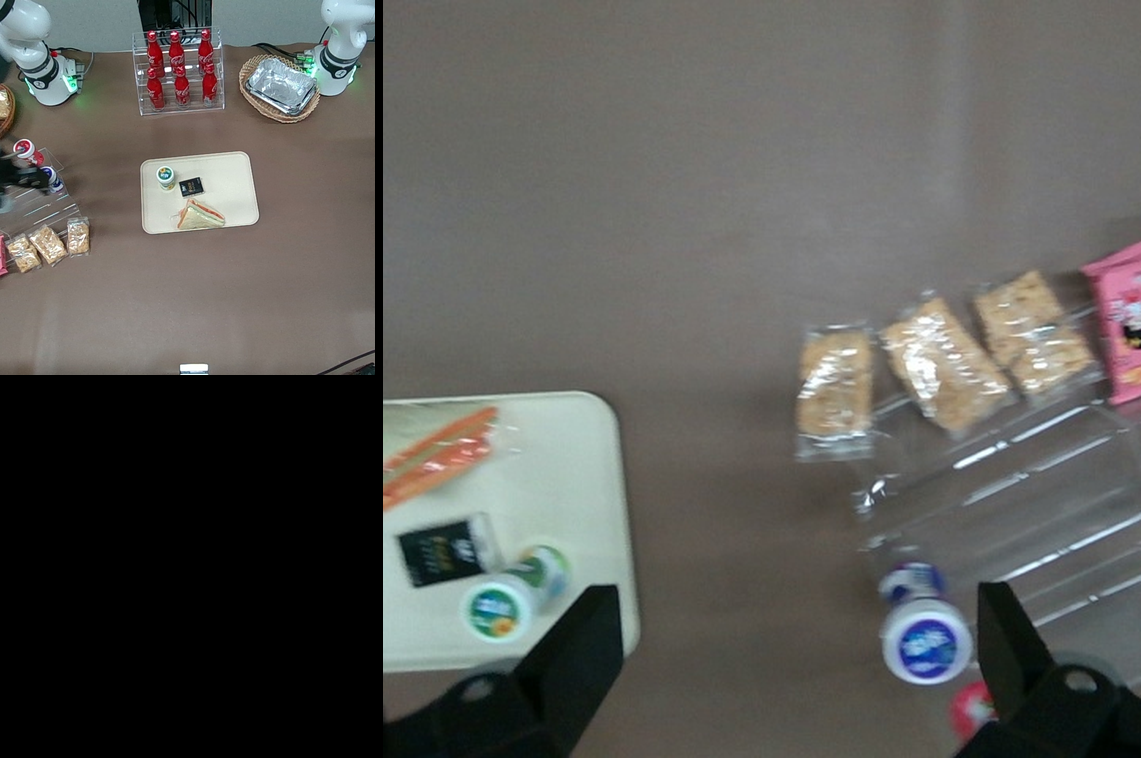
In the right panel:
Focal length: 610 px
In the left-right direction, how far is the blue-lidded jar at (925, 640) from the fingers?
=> Right: 64 mm
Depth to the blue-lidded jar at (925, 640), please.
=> 407 mm
